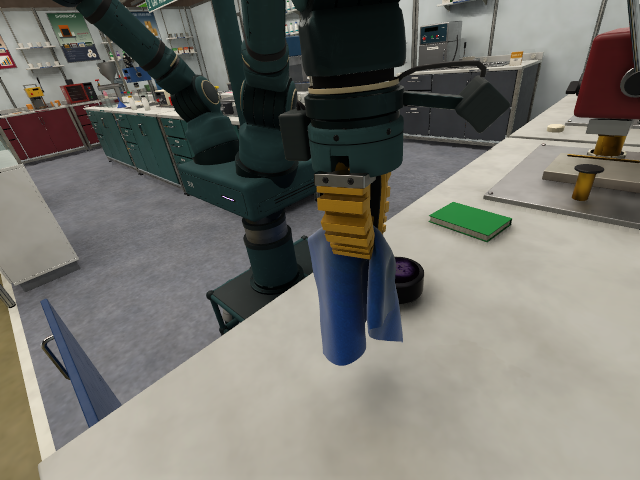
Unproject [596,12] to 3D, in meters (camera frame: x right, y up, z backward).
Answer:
(2.700, 2.222, -3.131)

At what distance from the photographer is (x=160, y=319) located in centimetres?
180.2

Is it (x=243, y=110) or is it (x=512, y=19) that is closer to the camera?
(x=243, y=110)

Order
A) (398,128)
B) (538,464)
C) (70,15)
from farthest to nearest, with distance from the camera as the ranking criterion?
(70,15)
(538,464)
(398,128)

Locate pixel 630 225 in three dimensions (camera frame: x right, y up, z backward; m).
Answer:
(0.570, 0.027, -0.588)

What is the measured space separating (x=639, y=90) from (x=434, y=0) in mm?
4519

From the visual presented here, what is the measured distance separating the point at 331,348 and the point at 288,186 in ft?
1.910

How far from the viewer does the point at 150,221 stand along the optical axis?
3.012 m

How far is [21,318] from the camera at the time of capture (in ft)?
6.405

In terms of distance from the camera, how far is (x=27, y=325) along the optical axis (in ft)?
6.194

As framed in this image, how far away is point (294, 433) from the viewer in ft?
1.108

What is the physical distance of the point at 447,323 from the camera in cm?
44.3

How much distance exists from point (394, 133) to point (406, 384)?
0.951 ft

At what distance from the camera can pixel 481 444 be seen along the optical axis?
309 millimetres

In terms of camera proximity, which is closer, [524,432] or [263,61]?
[524,432]

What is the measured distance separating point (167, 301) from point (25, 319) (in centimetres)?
86.7

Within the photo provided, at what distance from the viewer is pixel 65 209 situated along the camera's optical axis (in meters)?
3.566

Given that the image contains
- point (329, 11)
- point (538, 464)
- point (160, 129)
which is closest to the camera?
point (329, 11)

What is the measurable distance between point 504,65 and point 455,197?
3.501 meters

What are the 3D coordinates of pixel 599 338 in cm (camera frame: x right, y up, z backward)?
(34.5, -12.2, -39.6)

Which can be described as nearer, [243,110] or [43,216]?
[243,110]

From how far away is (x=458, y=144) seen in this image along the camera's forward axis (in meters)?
4.023

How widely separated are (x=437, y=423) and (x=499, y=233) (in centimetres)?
42.1
